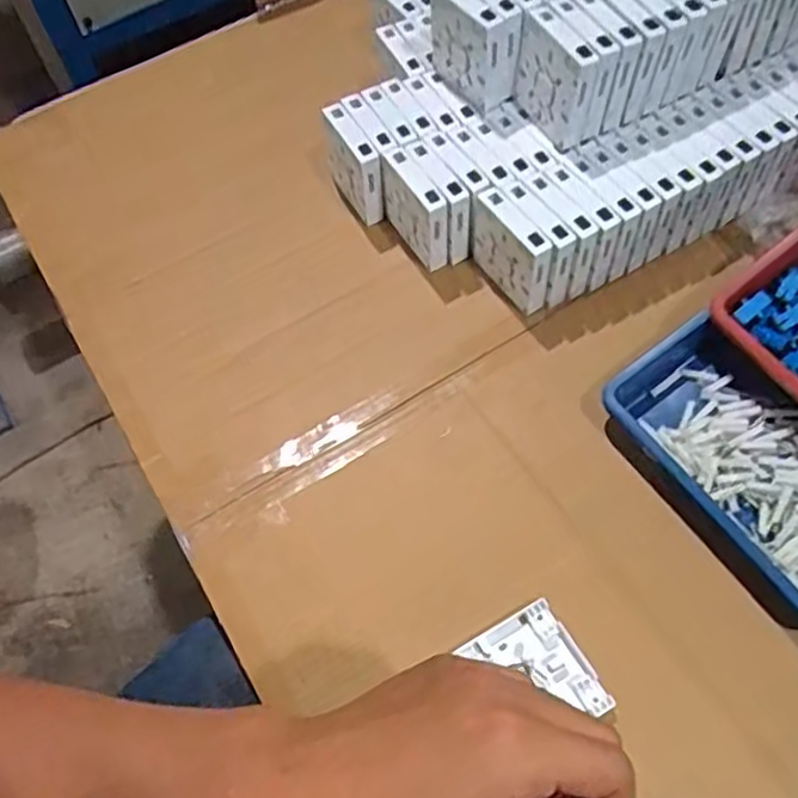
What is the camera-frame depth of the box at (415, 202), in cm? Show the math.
Opposite edges: (382, 162), (447, 253)
Real size parallel to the image plane ~ 10.6 cm
Apparent size = sqrt((447 - 382)**2 + (253 - 162)**2) = 112 px
Focal length ~ 750 px
Distance from the camera = focal length * real size / apparent size = 750 * 10.6 / 112 = 71.0 cm
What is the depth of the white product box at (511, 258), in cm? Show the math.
Opposite edges: (472, 208), (547, 288)
Real size parallel to the image plane ~ 9.8 cm
Apparent size = sqrt((547 - 472)**2 + (288 - 208)**2) = 110 px
Distance from the camera = focal length * real size / apparent size = 750 * 9.8 / 110 = 66.8 cm
